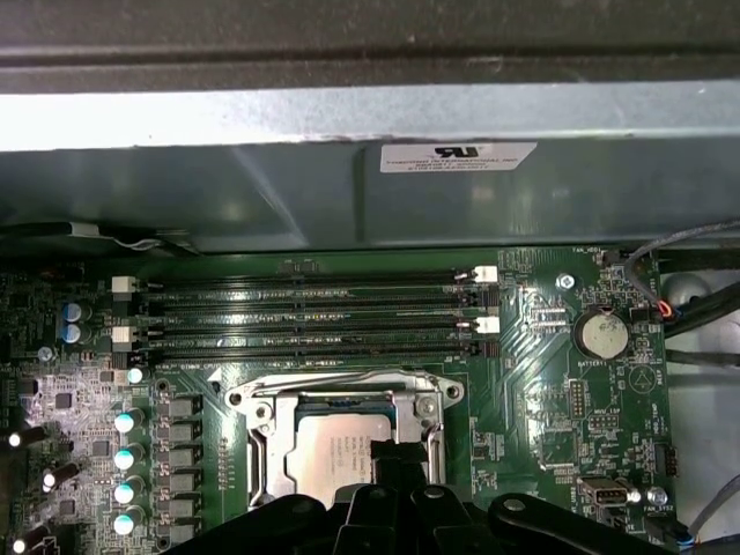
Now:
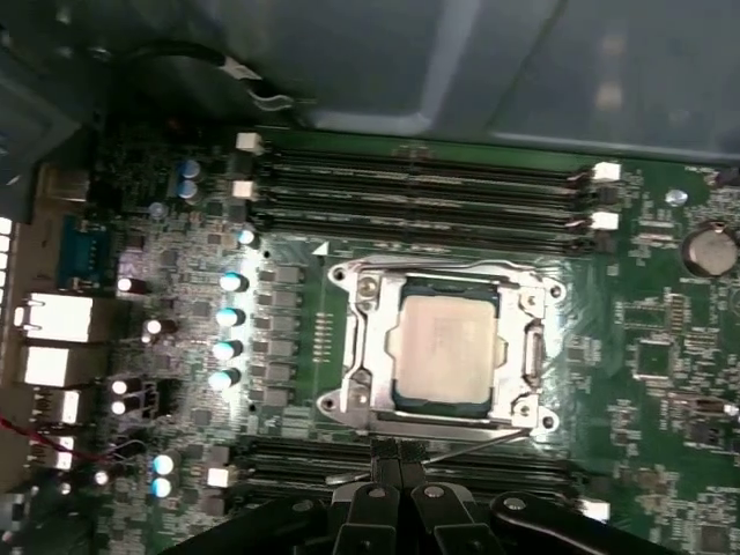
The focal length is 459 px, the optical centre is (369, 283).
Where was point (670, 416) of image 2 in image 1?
[579, 503]
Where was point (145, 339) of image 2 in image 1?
[45, 488]
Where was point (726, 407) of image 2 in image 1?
[629, 495]
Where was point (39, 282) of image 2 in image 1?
out of view
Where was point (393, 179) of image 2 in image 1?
[279, 298]
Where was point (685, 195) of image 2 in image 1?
[573, 279]
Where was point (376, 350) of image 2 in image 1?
[276, 474]
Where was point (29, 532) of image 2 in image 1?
out of view
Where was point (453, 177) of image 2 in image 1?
[339, 289]
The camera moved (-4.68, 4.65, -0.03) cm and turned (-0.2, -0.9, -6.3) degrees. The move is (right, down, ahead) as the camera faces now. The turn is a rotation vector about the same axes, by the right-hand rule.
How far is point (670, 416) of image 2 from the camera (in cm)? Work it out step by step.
Match in image 1: (579, 503)
Lens distortion: small
Without the rotation = (579, 503) rotated by (0.2, 0.9, 6.3) degrees = (562, 525)
Parallax in y = 525 - 416 = 109 px
Pixels from centre = 525 - 283 = 242 px
Depth = (focal length · move down - pixels from centre · move ahead) / parallax = (459 · 4.65 - 242 · (-0.03)) / 109 = (2134.35 - (-7.26)) / 109 = 2141.61 / 109 = 19.6 cm
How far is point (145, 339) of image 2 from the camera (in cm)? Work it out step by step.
Match in image 1: (45, 488)
Lens distortion: small
Without the rotation = (45, 488) rotated by (0.2, 0.9, 6.3) degrees = (36, 448)
Parallax in x = 36 - 145 = -109 px
Pixels from centre = 36 - 369 = -333 px
Depth = (focal length · move right - pixels from centre · move ahead) / parallax = (459 · (-4.68) - (-333) · (-0.03)) / (-109) = (-2148.12 - 9.99) / (-109) = -2158.11 / (-109) = 19.8 cm
